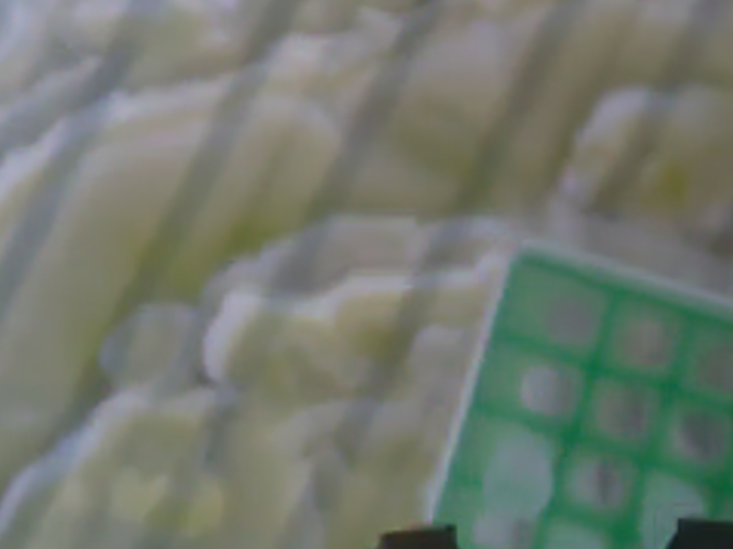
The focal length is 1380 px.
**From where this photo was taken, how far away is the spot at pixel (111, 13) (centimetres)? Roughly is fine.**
45

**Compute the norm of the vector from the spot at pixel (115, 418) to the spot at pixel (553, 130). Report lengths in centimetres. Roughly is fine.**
17

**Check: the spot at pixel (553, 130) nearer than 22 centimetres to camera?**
nope

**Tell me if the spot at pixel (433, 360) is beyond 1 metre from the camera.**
nope

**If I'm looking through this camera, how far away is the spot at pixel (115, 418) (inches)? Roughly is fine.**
18

